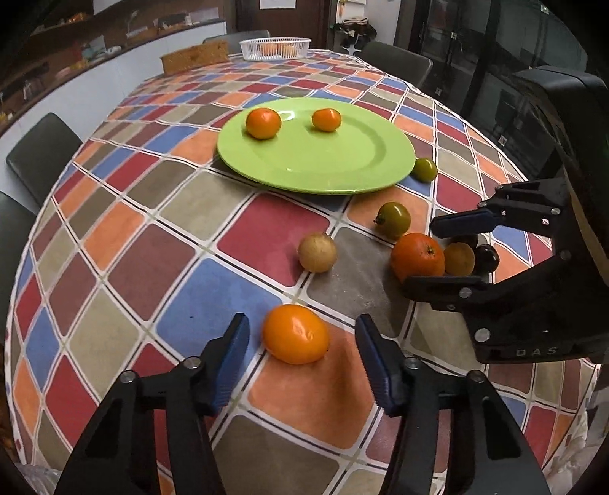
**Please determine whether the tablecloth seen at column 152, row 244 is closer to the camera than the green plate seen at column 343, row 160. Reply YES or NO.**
YES.

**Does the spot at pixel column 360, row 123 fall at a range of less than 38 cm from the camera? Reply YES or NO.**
YES.

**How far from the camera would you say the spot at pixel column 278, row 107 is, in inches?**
10.7 in.

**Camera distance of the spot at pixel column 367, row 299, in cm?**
15.0 cm.

